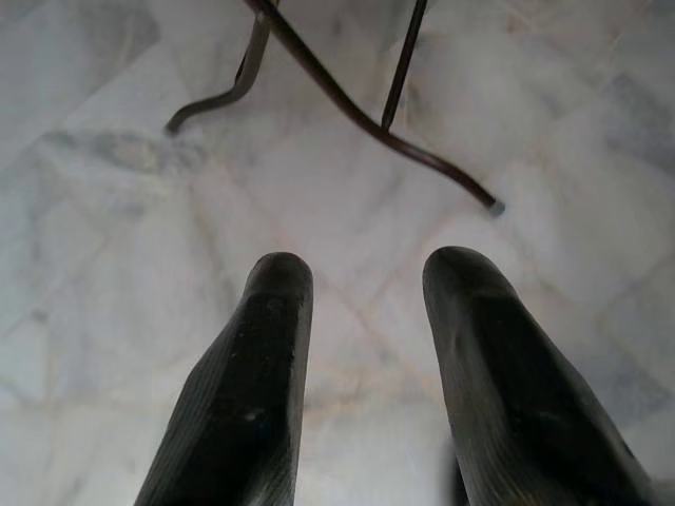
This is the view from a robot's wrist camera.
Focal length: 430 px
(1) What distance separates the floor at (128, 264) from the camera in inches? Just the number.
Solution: 31
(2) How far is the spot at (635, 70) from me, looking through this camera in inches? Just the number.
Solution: 31
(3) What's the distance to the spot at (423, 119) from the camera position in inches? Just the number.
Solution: 32
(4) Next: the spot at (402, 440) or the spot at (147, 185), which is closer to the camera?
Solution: spot at (402, 440)
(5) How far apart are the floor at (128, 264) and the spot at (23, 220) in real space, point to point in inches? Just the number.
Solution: 10
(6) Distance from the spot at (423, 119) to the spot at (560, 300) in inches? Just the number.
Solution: 15
